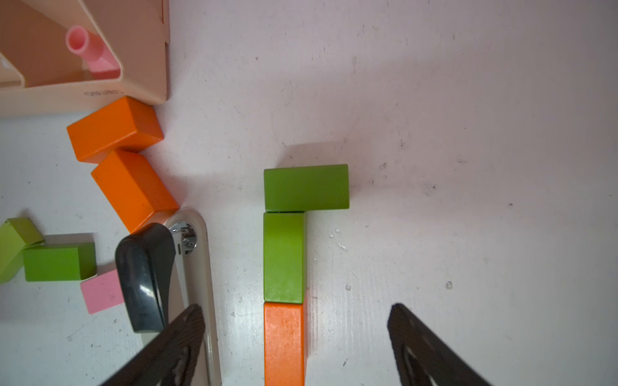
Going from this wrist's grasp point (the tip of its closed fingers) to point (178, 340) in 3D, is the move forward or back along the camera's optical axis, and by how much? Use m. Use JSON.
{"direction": "back", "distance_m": 0.019}

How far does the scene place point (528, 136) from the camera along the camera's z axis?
6.46 inches

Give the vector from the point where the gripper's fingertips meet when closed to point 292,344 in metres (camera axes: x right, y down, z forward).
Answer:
(-0.005, 0.052, 0.061)

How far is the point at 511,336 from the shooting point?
0.548 ft

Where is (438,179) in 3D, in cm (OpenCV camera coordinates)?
(11.1, -1.0, 17.2)

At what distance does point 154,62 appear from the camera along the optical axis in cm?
17.6

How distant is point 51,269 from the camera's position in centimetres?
19.8

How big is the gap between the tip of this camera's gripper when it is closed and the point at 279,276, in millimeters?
63

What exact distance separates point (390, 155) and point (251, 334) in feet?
0.609

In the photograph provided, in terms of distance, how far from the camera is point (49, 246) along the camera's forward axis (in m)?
0.205

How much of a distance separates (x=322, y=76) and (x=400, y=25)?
0.071 m

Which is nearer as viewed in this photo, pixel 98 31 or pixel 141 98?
pixel 98 31

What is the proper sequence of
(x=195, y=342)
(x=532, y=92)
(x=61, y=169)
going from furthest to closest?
1. (x=61, y=169)
2. (x=532, y=92)
3. (x=195, y=342)

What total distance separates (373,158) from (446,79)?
3.15 inches

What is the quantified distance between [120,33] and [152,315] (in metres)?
0.181

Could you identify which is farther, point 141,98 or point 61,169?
point 61,169

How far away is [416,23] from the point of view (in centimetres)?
17.2

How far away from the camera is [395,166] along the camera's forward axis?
17.6 centimetres

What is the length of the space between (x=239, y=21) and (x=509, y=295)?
0.304 metres

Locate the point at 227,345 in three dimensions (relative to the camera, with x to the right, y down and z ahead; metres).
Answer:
(-0.064, 0.128, 0.193)

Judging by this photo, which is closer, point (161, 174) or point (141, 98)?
point (141, 98)

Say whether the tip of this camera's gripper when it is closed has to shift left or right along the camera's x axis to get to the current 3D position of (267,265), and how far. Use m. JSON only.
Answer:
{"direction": "left", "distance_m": 0.024}

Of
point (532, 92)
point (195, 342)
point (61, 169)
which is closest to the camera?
point (195, 342)

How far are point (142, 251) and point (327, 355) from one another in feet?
0.533

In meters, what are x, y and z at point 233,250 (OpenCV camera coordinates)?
(-0.058, 0.048, 0.191)

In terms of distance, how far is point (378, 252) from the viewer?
0.178 m

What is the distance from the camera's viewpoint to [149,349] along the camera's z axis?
2.70 inches
